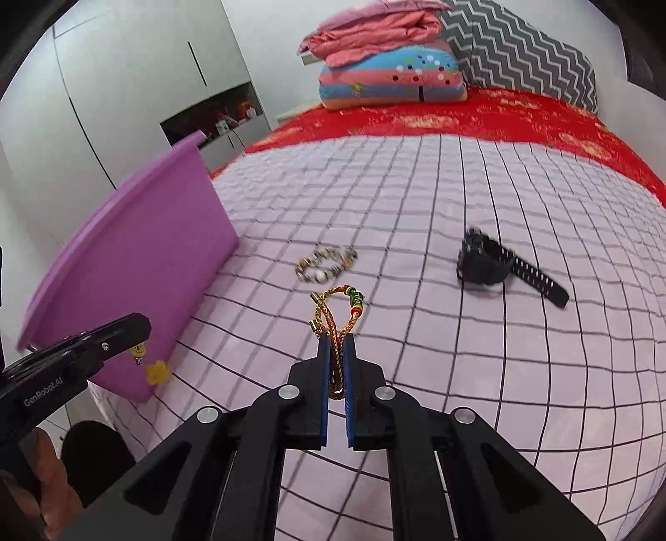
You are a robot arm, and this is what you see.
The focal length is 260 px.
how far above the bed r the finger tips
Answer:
9.2 cm
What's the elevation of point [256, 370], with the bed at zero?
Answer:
0.0 cm
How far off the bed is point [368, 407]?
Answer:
12.6 cm
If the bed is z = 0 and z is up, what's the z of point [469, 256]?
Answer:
3.6 cm
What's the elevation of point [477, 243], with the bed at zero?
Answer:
4.3 cm
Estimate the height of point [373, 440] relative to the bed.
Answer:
12.9 cm
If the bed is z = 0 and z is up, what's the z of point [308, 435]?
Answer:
13.7 cm
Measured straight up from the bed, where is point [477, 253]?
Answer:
4.0 cm
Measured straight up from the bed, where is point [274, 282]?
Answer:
0.0 cm
